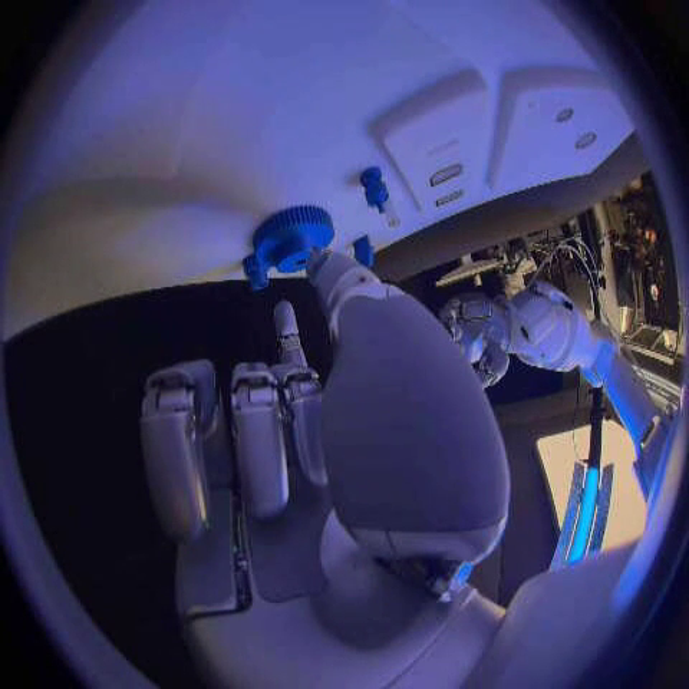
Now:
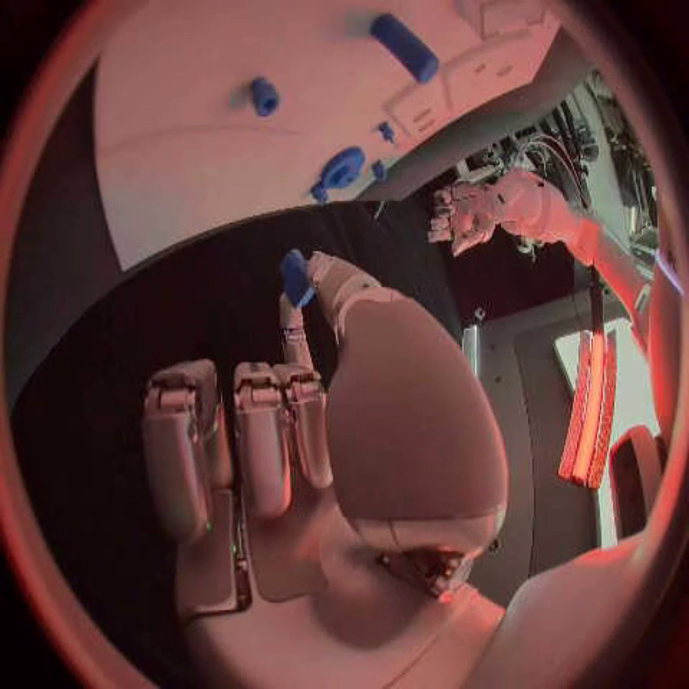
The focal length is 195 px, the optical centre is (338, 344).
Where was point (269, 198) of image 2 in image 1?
[164, 272]
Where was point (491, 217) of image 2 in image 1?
[506, 346]
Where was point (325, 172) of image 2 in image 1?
[254, 245]
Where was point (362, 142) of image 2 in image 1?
[325, 202]
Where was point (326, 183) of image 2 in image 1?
[258, 262]
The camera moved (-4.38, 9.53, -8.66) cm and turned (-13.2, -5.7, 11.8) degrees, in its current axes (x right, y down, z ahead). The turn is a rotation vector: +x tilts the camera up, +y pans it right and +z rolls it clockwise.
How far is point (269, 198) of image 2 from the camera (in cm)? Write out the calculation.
In image 1: (164, 272)
Lens distortion: too large to triangulate
Depth ≈ 19.3 cm
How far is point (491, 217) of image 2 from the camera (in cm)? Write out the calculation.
In image 1: (506, 346)
Lens distortion: too large to triangulate
Depth ≈ 26.1 cm
